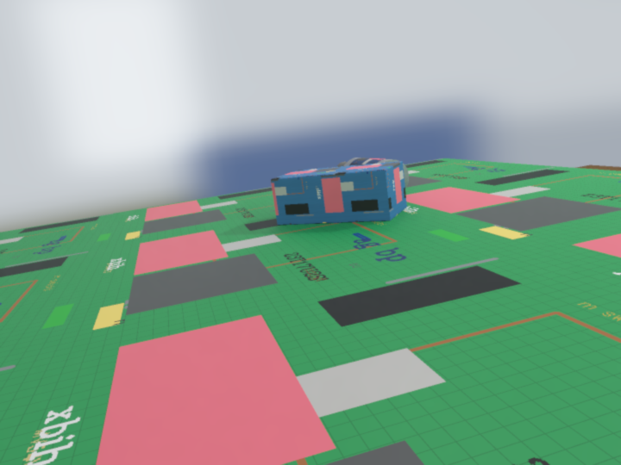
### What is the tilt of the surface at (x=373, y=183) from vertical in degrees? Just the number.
0

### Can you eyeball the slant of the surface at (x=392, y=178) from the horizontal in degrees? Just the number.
90

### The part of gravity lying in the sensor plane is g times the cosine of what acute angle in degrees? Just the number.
12

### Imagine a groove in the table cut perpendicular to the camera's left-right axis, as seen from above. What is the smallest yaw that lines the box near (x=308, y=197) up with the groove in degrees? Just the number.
64

